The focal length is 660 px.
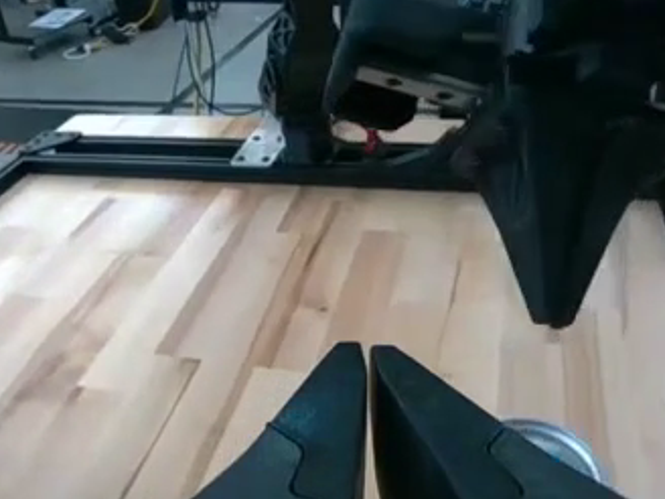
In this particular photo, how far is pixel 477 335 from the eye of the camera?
19.80 inches

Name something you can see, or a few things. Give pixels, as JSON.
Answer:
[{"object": "silver can", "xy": [544, 445]}]

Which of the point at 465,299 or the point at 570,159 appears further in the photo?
the point at 465,299

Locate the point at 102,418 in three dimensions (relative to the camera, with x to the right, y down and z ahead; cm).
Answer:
(-16.4, 12.1, 45.9)

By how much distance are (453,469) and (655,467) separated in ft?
1.291

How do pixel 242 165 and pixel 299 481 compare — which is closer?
pixel 299 481

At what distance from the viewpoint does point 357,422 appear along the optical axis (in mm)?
75

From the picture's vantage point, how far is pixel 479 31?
0.784ft

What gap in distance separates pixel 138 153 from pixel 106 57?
3453mm

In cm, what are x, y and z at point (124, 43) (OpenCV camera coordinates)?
(-131.9, -130.2, 410.9)

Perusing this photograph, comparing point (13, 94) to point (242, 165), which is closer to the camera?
point (242, 165)

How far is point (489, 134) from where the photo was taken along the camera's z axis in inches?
9.95

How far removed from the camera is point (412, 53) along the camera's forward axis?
9.36 inches

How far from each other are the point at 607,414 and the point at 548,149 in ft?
0.882

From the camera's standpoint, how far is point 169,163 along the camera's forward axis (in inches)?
29.82

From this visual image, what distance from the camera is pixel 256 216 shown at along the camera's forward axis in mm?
673

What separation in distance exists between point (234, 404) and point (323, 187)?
310mm

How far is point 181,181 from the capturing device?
2.463ft
